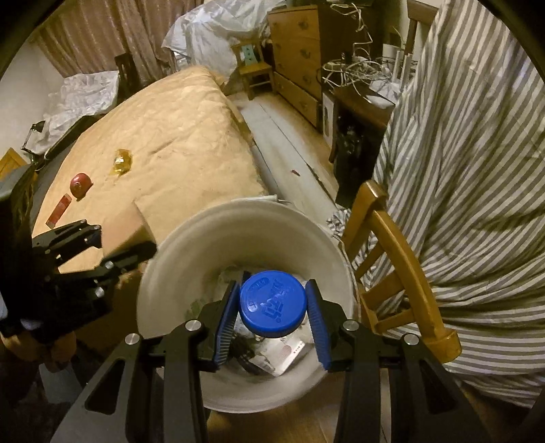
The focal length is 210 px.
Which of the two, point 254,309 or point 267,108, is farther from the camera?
point 267,108

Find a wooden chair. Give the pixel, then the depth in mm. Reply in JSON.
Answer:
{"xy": [398, 259], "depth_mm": 235}

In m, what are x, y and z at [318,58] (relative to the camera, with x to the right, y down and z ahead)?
(0.239, -0.894, 0.782)

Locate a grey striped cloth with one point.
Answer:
(470, 170)

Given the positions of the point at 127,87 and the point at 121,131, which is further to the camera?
the point at 127,87

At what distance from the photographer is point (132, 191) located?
14.83 inches

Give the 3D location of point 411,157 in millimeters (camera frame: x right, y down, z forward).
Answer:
(365, -193, 435)

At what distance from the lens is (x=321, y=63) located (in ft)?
2.60

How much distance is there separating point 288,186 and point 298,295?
0.96m

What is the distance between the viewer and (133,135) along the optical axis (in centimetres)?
57.0

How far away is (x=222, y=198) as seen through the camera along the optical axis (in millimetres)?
323

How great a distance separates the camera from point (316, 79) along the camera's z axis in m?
0.92

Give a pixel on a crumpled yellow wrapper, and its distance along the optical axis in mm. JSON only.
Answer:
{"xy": [123, 162], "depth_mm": 429}

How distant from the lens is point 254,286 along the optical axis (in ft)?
0.35

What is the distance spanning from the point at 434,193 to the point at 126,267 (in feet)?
1.93

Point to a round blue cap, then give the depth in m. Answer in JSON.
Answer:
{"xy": [273, 303], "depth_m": 0.100}

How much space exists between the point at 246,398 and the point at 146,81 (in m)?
2.90

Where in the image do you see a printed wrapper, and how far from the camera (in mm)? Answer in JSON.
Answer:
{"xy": [284, 355], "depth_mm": 295}

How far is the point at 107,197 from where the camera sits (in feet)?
1.31

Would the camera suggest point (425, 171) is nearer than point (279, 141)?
Yes

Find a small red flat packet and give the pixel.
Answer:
(58, 210)

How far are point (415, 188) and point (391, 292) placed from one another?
33.0 centimetres

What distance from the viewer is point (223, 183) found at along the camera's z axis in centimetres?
33.8
